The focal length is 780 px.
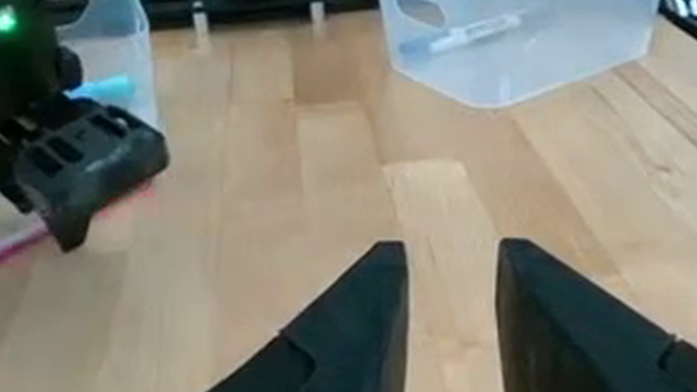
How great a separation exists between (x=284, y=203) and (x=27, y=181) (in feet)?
0.49

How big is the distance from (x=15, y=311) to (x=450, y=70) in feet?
1.02

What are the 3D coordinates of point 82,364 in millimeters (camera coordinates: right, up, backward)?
(-113, -71, -344)

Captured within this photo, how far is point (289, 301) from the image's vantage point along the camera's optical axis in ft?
1.22

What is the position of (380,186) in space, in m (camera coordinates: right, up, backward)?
(0.019, 0.006, -0.454)

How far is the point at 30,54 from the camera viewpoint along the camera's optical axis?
34.4 cm

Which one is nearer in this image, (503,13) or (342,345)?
(342,345)

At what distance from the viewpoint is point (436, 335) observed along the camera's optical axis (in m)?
0.34

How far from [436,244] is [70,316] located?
17.9cm

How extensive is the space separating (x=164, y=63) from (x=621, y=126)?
14.68 inches

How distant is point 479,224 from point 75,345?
0.671 feet

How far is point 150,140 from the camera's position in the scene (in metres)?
0.35

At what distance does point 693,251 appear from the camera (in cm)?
38.0

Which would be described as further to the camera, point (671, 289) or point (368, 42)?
point (368, 42)

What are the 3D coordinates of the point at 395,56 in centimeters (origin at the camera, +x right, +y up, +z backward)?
(3.7, 10.8, -59.4)

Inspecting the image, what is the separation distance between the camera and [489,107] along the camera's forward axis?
0.53 metres

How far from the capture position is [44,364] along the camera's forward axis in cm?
34.6

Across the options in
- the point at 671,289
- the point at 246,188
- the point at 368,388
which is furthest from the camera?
the point at 246,188

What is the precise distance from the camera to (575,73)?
1.824 feet

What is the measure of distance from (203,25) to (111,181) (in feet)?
1.33

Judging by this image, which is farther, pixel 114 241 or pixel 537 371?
pixel 114 241

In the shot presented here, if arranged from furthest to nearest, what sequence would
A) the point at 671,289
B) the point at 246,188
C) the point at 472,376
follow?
the point at 246,188, the point at 671,289, the point at 472,376

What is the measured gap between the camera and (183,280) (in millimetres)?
390
